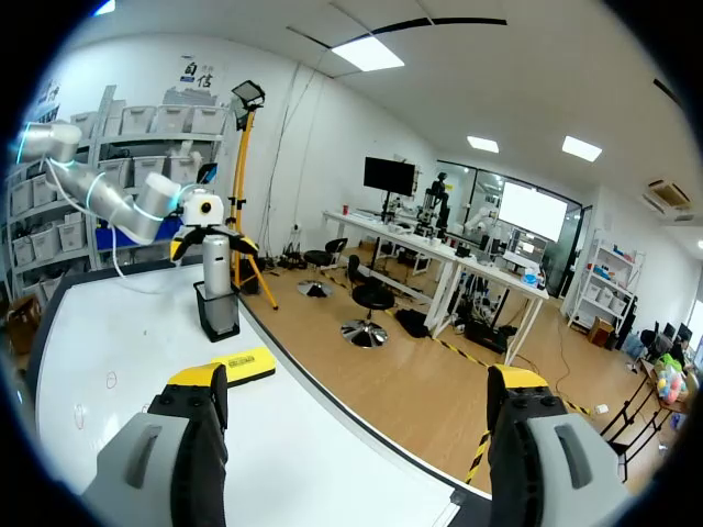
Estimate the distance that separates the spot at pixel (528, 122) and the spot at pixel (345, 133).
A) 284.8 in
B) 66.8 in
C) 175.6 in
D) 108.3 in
D
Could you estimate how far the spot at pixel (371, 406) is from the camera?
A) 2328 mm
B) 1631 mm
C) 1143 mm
C
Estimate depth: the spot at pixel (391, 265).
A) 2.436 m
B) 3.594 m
B
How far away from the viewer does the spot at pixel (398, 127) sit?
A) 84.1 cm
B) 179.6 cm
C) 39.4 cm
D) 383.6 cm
D
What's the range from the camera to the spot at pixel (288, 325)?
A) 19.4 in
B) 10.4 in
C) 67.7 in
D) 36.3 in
C
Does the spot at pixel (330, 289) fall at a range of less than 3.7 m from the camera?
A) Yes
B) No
A
